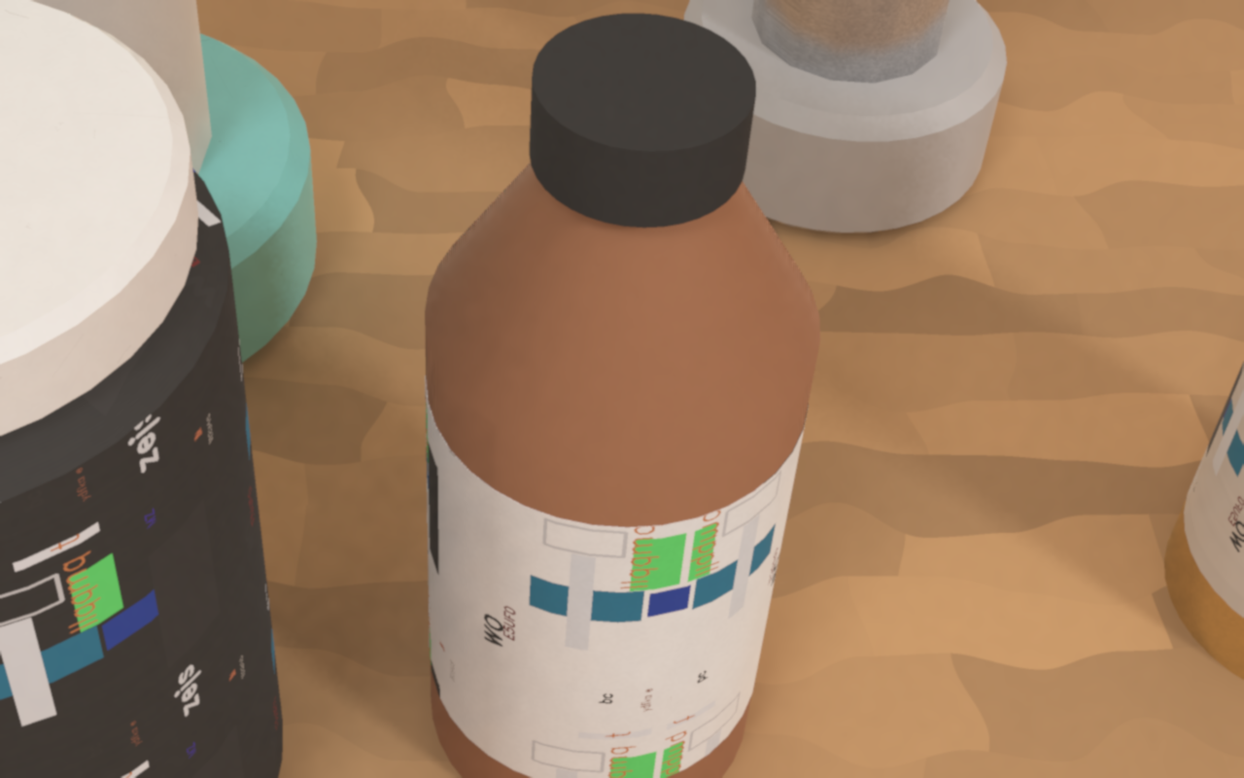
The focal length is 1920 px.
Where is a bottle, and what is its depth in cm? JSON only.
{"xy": [613, 422], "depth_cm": 26.6}
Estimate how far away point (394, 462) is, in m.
0.396
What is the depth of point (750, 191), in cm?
44.8
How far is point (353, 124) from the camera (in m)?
0.470
